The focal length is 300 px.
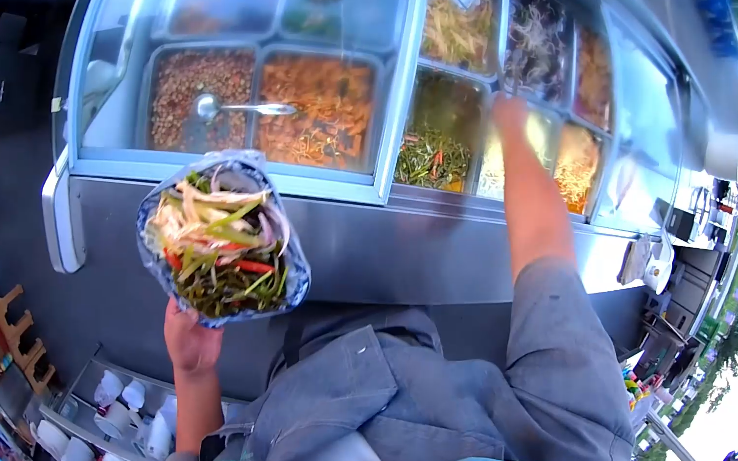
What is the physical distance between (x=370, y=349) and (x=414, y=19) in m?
0.50

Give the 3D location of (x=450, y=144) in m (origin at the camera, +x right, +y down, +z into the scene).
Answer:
(0.204, -0.214, 0.716)

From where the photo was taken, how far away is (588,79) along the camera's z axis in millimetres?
739

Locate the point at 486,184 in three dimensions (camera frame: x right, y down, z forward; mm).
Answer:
(331, -128, 803)

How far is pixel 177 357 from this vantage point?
31.0 centimetres

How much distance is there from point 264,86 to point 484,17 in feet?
2.07

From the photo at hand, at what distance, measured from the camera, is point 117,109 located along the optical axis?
1.601ft

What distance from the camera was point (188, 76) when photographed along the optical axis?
21.41 inches

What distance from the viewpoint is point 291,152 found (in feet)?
2.15

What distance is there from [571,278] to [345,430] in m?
0.26

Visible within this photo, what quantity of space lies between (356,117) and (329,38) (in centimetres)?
19.8

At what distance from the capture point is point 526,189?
39.1cm

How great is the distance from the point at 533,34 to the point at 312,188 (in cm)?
78.5

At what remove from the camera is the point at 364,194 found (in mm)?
506

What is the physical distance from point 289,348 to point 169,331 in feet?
0.71

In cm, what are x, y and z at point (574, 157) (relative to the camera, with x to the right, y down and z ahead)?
(67.6, -23.4, 80.4)

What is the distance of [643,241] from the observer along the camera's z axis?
2.440 feet

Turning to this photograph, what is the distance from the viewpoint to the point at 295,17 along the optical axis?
0.54m
